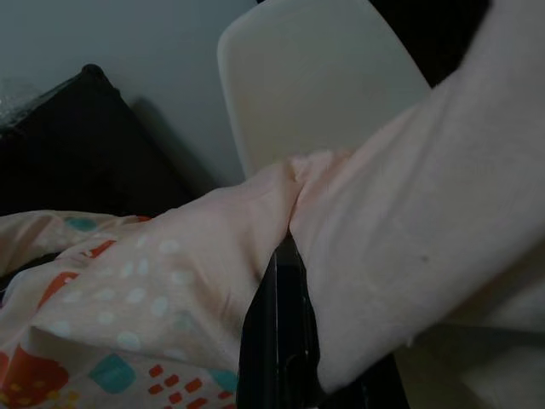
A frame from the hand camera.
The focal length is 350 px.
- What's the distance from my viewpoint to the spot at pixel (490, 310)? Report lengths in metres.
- 0.064 metres.
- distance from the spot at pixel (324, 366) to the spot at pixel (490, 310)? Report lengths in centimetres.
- 3.3 centimetres.
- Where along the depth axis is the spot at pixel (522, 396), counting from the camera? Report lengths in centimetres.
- 10.4 centimetres.
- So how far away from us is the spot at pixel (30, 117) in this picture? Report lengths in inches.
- 20.7 inches.
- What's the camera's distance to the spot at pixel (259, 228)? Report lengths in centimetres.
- 10.8 centimetres.
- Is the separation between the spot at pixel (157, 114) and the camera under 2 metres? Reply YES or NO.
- YES.
